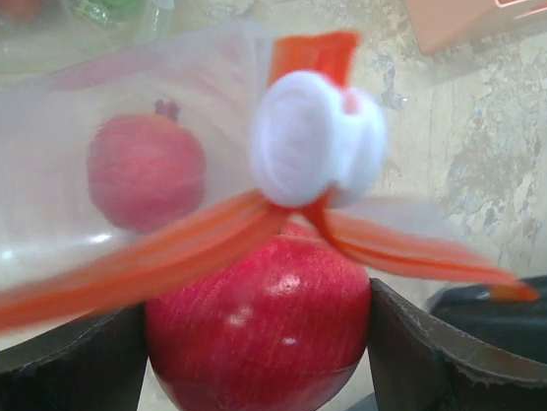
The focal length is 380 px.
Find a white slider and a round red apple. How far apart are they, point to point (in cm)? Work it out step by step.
White slider: pixel (311, 146), depth ≈ 10.2 cm
Round red apple: pixel (254, 345), depth ≈ 10.3 cm
Difference in the image plane ≈ 5.6 cm
Depth difference = 10.3 - 10.2 = 0.1 cm
Straight-line distance = sqrt(difference in the image plane^2 + depth difference^2) = sqrt(5.6^2 + 0.1^2) = 5.6 cm
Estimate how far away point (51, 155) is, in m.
0.262
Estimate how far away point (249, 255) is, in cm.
11.2
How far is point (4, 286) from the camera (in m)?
0.250
